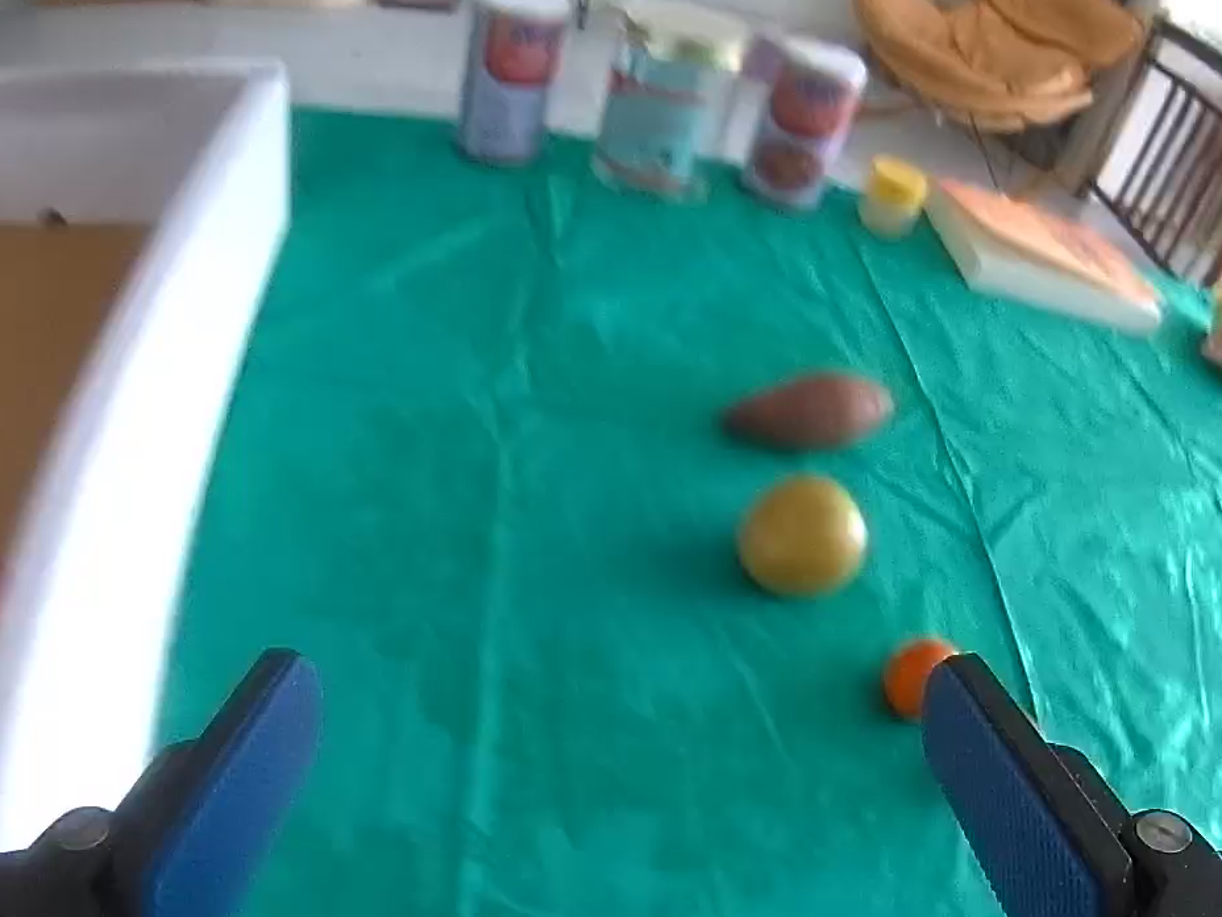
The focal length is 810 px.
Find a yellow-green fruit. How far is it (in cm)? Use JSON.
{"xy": [806, 536], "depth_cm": 30.6}
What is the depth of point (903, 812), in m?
0.266
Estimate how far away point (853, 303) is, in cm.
50.5
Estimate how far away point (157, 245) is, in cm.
25.2
